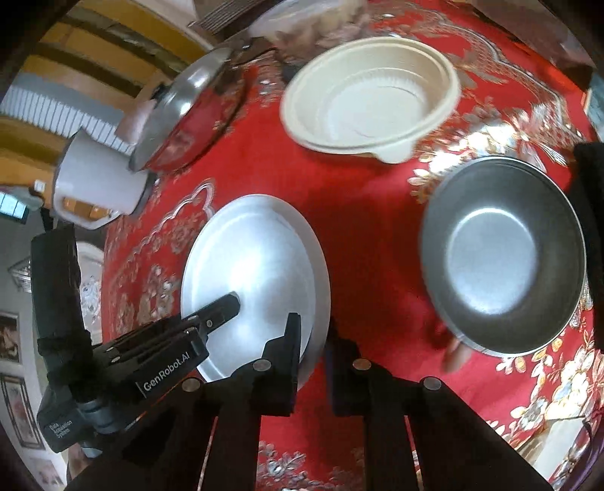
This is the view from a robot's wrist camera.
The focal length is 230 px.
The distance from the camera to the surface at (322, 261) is 4 in.
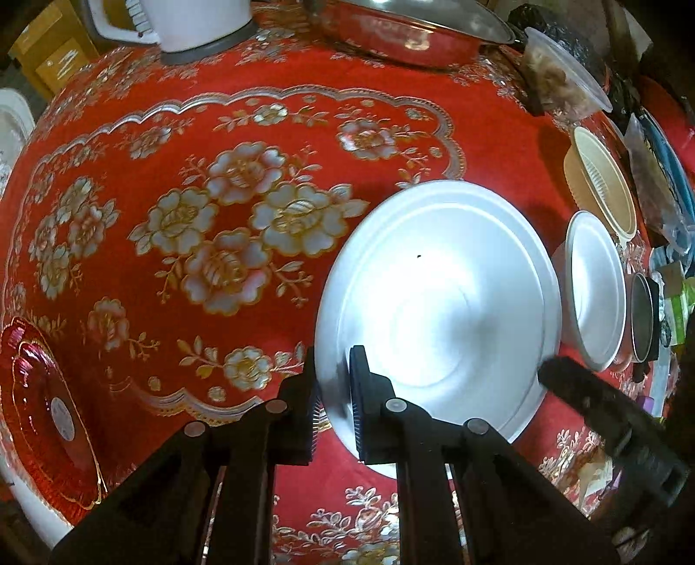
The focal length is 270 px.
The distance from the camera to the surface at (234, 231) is 7 in.
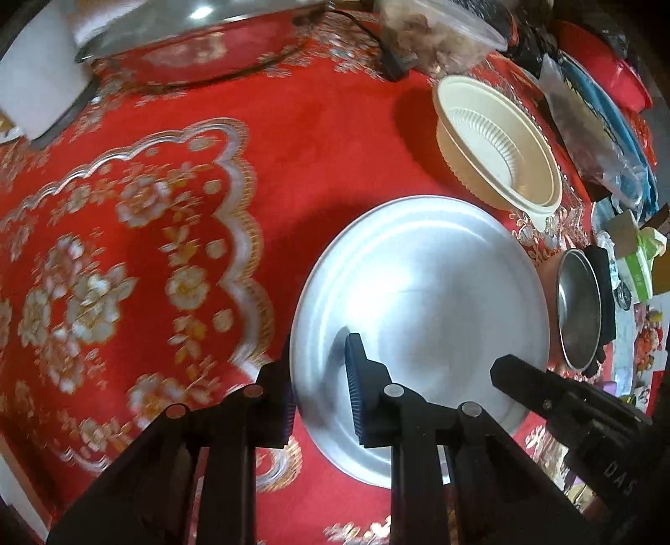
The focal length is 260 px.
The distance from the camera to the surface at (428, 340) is 5 in.
